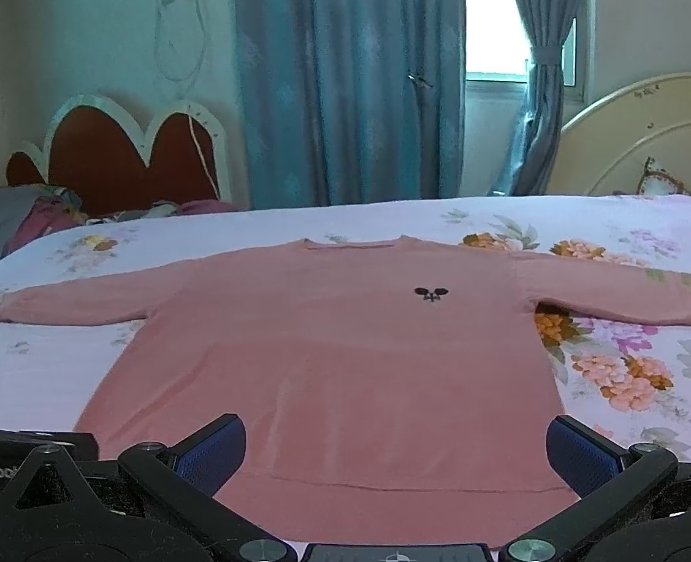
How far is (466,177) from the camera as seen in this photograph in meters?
1.70

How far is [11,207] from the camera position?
1.64 meters

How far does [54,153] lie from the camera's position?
1870 millimetres

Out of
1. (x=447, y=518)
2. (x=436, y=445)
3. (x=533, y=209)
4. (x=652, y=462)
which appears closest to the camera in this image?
(x=652, y=462)

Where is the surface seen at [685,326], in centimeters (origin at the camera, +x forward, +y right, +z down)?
(46.5, 43.0, 5.2)

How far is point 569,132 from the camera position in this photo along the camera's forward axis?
5.001 feet

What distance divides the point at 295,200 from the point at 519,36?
1067mm

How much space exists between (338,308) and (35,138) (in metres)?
2.23

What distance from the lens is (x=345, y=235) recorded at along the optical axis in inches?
31.99

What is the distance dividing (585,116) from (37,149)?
8.224 feet

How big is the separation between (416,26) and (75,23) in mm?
1597

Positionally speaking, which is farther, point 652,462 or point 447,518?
point 447,518

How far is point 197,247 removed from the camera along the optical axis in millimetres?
839

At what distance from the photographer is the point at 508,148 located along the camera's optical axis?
165.1 centimetres

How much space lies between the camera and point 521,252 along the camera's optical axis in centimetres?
68.6

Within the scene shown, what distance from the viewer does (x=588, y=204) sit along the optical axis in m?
0.86

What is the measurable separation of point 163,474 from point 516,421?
357 millimetres

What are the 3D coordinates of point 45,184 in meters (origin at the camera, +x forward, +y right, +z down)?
(1.850, -1.475, -0.486)

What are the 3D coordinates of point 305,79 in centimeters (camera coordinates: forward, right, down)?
(157.7, -16.3, -74.3)

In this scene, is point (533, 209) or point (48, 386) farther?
point (533, 209)

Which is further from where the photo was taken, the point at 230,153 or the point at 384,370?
the point at 230,153

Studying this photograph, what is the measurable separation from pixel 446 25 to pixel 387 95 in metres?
0.34

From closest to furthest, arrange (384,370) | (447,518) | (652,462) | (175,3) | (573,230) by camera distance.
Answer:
(652,462) → (447,518) → (384,370) → (573,230) → (175,3)
